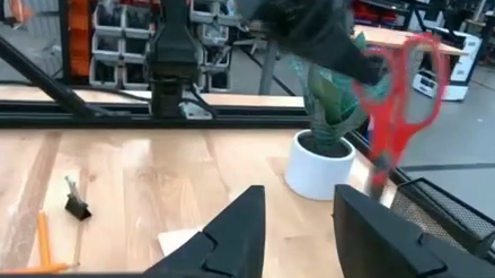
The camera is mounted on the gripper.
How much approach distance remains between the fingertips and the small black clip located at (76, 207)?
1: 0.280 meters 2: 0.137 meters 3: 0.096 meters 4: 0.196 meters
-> 1
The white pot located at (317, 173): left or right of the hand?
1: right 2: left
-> 1
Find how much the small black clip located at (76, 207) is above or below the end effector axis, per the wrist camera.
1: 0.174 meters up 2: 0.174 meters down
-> 2
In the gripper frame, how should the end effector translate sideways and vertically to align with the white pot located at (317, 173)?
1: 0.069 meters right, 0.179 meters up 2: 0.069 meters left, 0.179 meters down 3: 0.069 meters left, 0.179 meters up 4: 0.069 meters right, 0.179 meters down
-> 4
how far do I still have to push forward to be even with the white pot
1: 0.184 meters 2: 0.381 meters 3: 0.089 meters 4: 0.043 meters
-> 2
